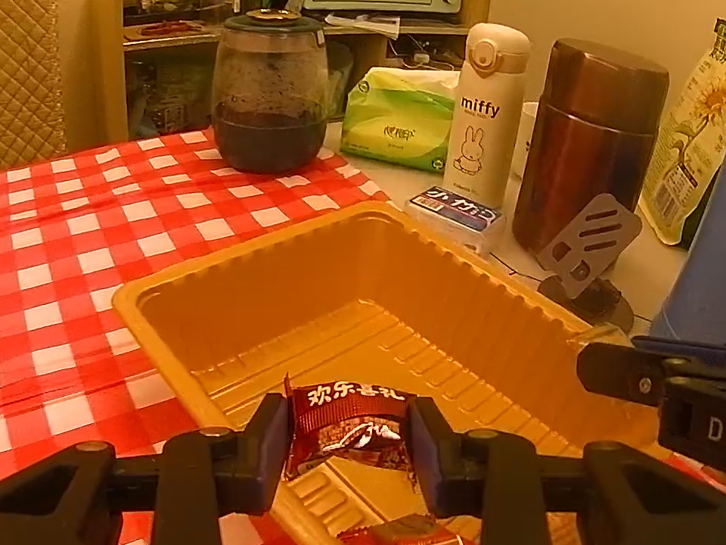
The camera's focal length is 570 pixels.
Which side of centre, right or left, is the only one the brown flask is absent from? Answer: Left.
In Hebrew reading order, which of the dark jar or the white bottle at [484, 110] would be read first? Answer: The white bottle.
After a horizontal flip of the picture, which one should I tell a viewer is the rightmost, the white bottle at [484, 110] or the dark red foil candy at [346, 433]? Answer: The dark red foil candy.
Turning the picture 90 degrees clockwise into portrait, which half would hold the brown flask, the top or bottom? Answer: Bottom.
First claim: the dark red foil candy at [346, 433] is not nearer the camera than the small red candy at [415, 538]. Second claim: the small red candy at [415, 538] is not nearer the camera than the dark red foil candy at [346, 433]. Which is mistaken, the second claim or the first claim? Answer: The first claim.
With only the camera's flash as light, would the white bottle at [484, 110] receive more flash light than the dark red foil candy at [346, 433]? Answer: No.
